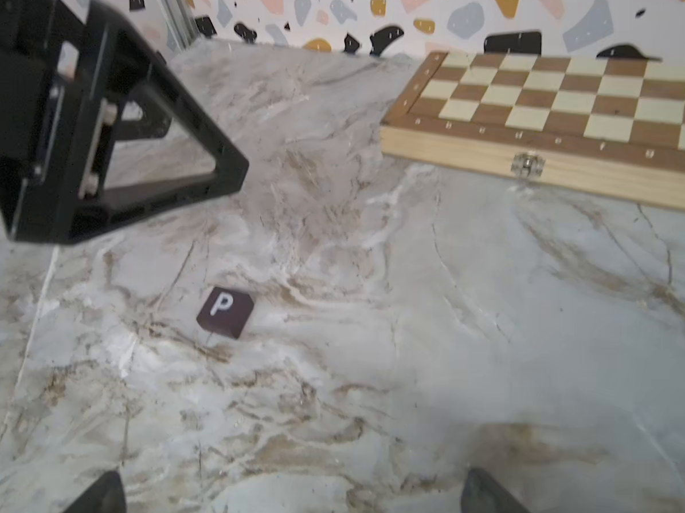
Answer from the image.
The camera depth at the spot at pixel <655, 44> is 38.4 centimeters.
A straight line from the spot at pixel <532, 390> to the spot at pixel <367, 364> would be 8.9 centimeters long.
The spot at pixel <532, 390> sits 22.1 centimeters from the camera.
A string stretched from the spot at pixel <60, 470> to the spot at pixel <342, 468> would measure 17.9 centimeters.
The z-distance from the camera to the spot at pixel <205, 7> is 62.2 centimeters.
The depth of the spot at pixel <222, 61> exceeds that of the spot at pixel <367, 364> by 31.3 centimeters.
The spot at pixel <60, 470> is at a depth of 21.8 centimeters.
The spot at pixel <342, 468> sits 20.6 centimeters from the camera.
